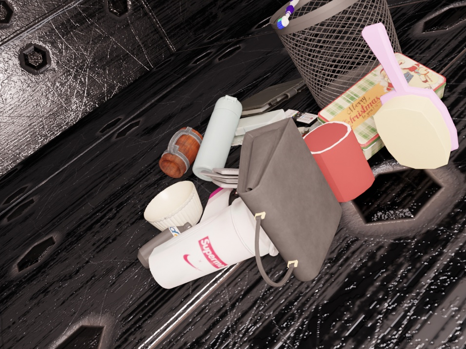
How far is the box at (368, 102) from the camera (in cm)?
77.2
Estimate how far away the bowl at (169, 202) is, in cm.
88.1
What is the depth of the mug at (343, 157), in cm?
70.7
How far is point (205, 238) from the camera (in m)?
0.644
